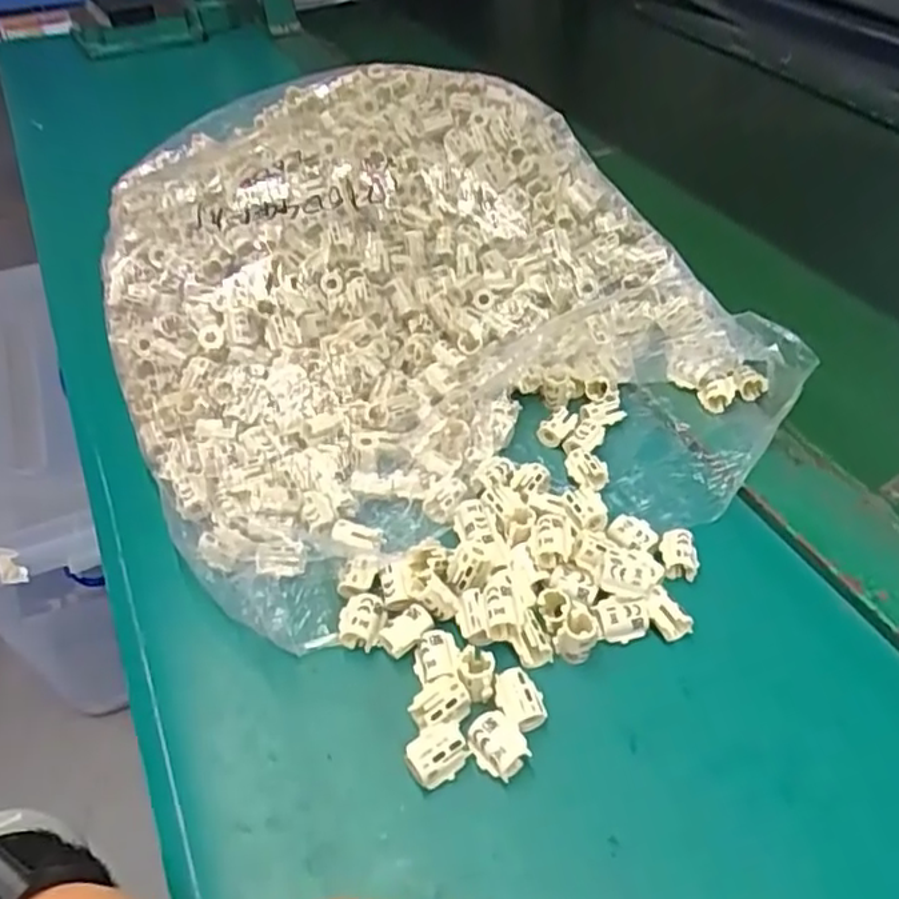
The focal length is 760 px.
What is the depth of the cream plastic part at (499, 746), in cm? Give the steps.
Endpoints: (473, 720), (522, 768)
True span ≈ 2.7 cm
Span in the image = √((522 − 473)² + (768 − 720)²) = 69 px
Depth = focal length × true span ÷ span in the image = 760 × 2.7 ÷ 69 = 29.7 cm
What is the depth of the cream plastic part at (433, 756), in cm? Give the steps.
Endpoints: (408, 768), (466, 740)
True span ≈ 2.5 cm
Span in the image = √((466 − 408)² + (768 − 740)²) = 64 px
Depth = focal length × true span ÷ span in the image = 760 × 2.5 ÷ 64 = 29.7 cm
